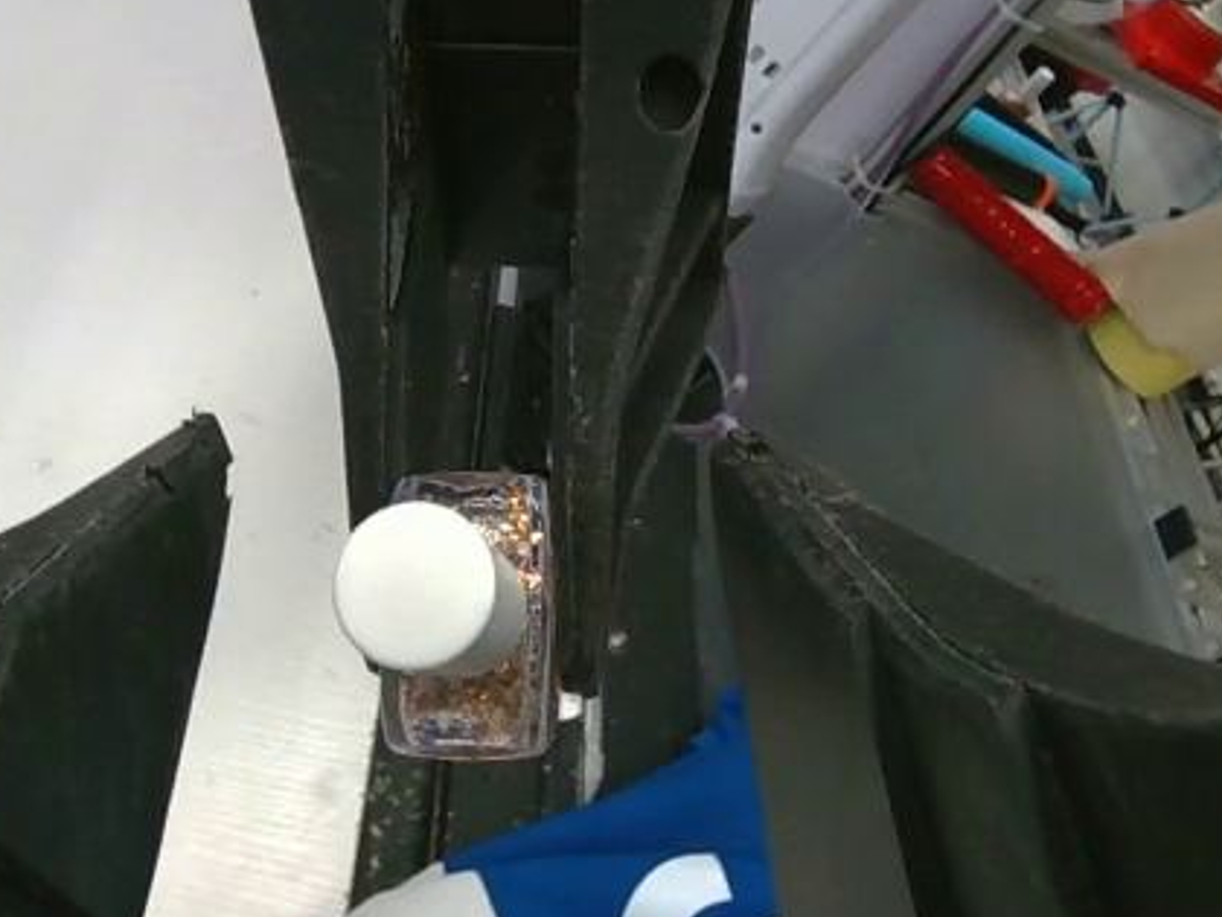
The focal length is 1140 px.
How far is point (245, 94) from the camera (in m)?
0.678
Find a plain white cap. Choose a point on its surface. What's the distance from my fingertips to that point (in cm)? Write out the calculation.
Where the fingertips would meet: at (476, 457), depth ≈ 14.9 cm
Plain white cap: at (432, 604), depth ≈ 10.3 cm
Ahead = object depth − fingertip depth = 10.3 − 14.9 = -4.6 cm
Right of the fingertips ≈ -0.2 cm
Down from the fingertips ≈ 0.7 cm
Straight-line distance = √(ahead² + right² + down²) = √((-4.6)² + (-0.2)² + 0.7²) = 4.7 cm
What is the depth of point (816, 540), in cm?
10.3
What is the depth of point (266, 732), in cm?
44.8
